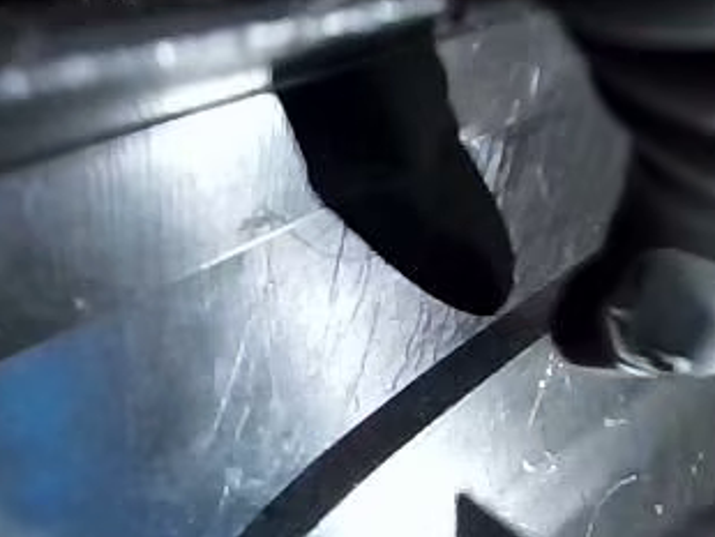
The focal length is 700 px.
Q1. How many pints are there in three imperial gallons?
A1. There are 24 pints in three imperial gallons.

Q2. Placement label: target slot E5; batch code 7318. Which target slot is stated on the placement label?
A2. Slot E5

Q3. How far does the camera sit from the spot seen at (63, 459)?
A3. Relative to the camera, the spot seen at (63, 459) sits at a depth of 10.1 centimeters.

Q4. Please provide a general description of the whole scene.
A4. The photo is a close, somewhat blurred view of shiny, scratched, silver-grey surfaces. A dark, tapered shape extends down from the upper middle, and a dark curved band runs diagonally below it. There is a blue patch at the lower left and a dark form with a rounded, glossy end at the right.

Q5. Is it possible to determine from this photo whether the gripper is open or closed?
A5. No, it is unclear.

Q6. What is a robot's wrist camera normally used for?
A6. It is normally used to give the robot a close view of the objects it is handling.

